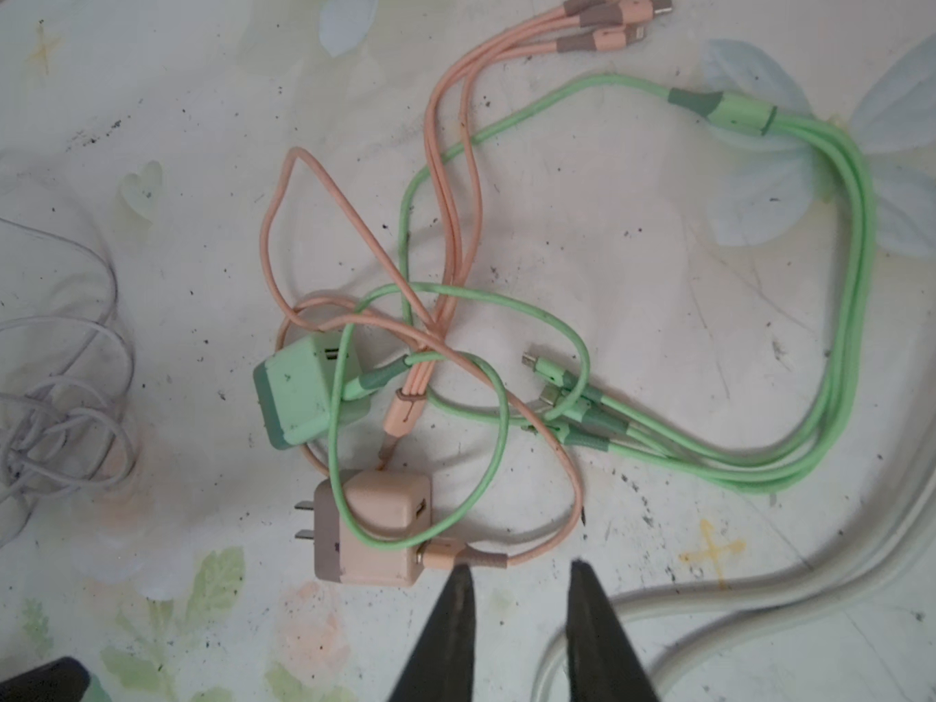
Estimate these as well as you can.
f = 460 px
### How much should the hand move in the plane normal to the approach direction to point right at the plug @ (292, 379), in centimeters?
left by 10.5; down by 2.9

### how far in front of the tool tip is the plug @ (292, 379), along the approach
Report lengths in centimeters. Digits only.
11.3

